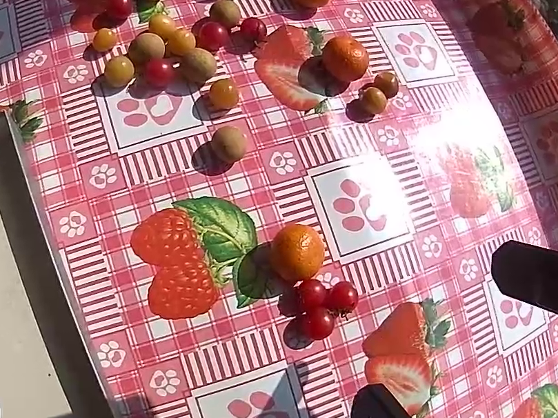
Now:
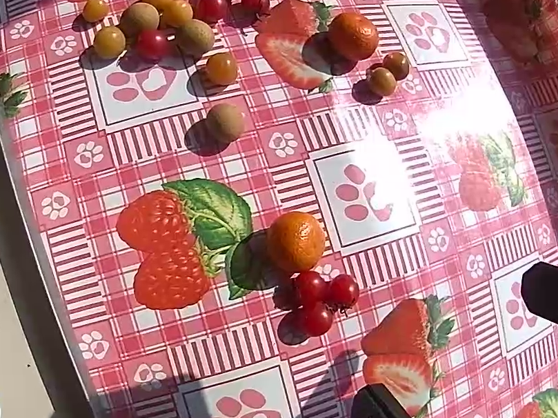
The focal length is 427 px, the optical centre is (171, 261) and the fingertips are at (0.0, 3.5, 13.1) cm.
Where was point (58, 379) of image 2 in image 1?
[78, 386]
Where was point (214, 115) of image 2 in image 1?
[218, 137]
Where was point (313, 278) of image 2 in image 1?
[315, 285]
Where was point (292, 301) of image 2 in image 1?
[296, 308]
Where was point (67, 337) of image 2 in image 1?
[88, 347]
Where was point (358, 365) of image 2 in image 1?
[360, 367]
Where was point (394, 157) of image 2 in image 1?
[387, 171]
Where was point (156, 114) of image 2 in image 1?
[164, 138]
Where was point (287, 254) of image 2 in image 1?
[289, 264]
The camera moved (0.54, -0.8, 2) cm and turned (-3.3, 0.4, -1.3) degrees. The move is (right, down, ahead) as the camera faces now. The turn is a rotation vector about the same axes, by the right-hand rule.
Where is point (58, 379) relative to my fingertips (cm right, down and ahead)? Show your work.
Same point in image 1: (78, 386)
Lens distortion: small
Without the rotation = (78, 386) rotated by (3.3, -0.4, 1.3) degrees = (74, 358)
Shift in y = 358 - 379 = -21 px
Pixels from centre = 358 - 261 = 97 px
Depth = (focal length * move down - pixels from centre * move ahead) / shift = (427 * (-0.8) - 97 * 2) / (-21) = (-341.6 - 194) / (-21) = -535.6 / (-21) = 25.5 cm
Right of the camera ~ -7.2 cm
Down from the camera ~ 7.4 cm
Offset = (right, down, depth) - fingertips = (-7.2, 7.4, 25.5) - (0.0, 3.5, 13.1) = (-7.2, 3.9, 12.4) cm
If I closed now, would that point be between the fingertips? no
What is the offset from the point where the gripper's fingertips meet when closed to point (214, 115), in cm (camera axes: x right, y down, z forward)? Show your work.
Same point in image 1: (218, 137)
Lens distortion: small
Without the rotation = (218, 137) rotated by (3.3, -0.4, 1.3) degrees = (219, 111)
Shift in x = 219 - 214 = 5 px, too small to triangulate
Estimated depth ~ 26.2 cm
Right of the camera ~ 2.7 cm
Down from the camera ~ -9.4 cm
Offset = (right, down, depth) - fingertips = (2.7, -9.4, 26.2) - (0.0, 3.5, 13.1) = (2.7, -12.9, 13.1) cm
If I closed now, would that point be between the fingertips? no
